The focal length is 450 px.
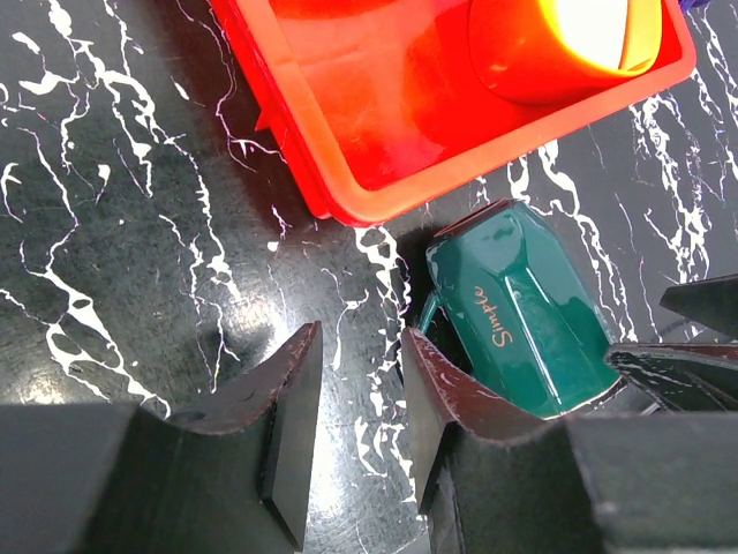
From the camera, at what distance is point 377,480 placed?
26.6 centimetres

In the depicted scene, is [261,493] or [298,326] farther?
[298,326]

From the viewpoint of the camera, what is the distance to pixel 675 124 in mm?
417

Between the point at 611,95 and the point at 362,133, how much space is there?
0.15m

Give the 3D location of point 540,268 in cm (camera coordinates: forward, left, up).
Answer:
(23.2, -8.8, 0.7)

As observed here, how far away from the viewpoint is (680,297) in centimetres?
25.8

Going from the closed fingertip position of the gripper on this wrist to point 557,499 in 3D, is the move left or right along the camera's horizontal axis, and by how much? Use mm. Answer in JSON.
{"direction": "right", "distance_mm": 19}

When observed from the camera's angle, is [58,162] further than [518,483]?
Yes

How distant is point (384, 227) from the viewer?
0.28 metres

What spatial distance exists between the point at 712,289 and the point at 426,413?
0.743 ft

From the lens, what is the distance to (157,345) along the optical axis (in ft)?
0.73

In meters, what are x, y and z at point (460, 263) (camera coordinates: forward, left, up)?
(0.242, -0.048, 0.009)

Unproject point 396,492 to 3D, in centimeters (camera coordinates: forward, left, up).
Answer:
(27.1, -1.5, -12.8)

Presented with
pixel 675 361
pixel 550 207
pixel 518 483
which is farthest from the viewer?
pixel 550 207

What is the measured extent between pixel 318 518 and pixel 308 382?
0.540 ft

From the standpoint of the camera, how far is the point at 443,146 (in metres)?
0.30

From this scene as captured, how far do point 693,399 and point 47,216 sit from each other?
12.17 inches

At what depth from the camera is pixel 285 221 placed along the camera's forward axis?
0.26 metres

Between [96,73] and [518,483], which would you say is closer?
[518,483]

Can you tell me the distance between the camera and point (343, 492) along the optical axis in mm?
257

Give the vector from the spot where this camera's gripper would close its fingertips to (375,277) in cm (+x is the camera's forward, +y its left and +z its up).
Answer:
(12.8, -0.5, 2.1)

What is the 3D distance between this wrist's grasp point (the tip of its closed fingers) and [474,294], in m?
0.11

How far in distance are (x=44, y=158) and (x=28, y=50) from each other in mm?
52

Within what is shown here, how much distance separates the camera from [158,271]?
0.23m

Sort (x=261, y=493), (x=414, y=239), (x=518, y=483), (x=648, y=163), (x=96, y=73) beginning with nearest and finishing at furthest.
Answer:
(x=518, y=483) → (x=261, y=493) → (x=96, y=73) → (x=414, y=239) → (x=648, y=163)

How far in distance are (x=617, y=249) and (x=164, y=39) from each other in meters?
0.36

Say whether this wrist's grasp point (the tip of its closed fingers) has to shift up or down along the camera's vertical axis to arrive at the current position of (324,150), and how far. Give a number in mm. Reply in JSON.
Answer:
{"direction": "up", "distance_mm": 73}
